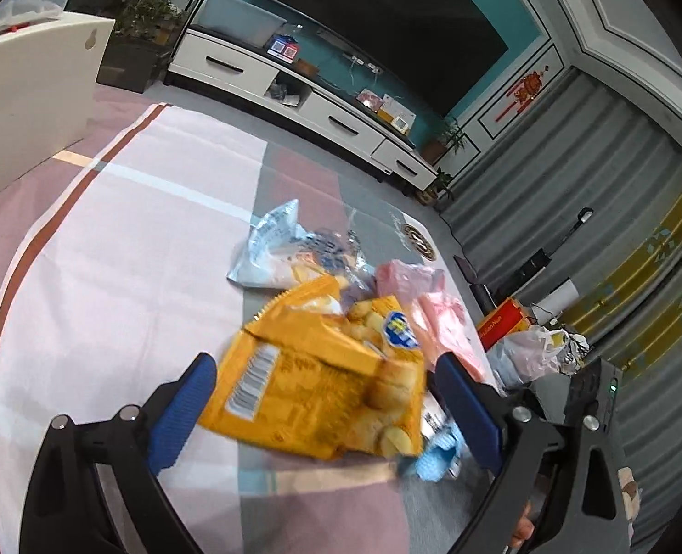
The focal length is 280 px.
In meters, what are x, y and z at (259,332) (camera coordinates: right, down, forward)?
(-0.042, 0.029, 0.141)

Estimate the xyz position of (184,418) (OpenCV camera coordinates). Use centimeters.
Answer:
(-5.1, 4.7, 7.4)

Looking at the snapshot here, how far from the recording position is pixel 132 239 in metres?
0.150

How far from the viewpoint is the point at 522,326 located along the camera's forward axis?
1.126 meters

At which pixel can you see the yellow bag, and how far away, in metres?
(317, 377), 0.130 metres

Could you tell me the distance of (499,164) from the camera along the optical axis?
2233mm

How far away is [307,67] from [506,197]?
1.962 metres

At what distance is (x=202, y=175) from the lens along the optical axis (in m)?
0.231

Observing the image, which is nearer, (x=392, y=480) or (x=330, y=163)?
(x=392, y=480)

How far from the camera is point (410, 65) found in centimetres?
153.7

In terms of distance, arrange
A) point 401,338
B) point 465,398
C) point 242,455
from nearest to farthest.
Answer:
1. point 465,398
2. point 242,455
3. point 401,338

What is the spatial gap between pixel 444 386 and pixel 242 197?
234 mm

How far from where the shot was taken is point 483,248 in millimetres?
2288

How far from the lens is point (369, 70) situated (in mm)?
1569

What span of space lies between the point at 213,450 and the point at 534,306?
2.057 m

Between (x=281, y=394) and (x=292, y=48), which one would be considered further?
(x=292, y=48)

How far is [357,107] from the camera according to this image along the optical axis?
1.568 m

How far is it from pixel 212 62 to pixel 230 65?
0.348 feet
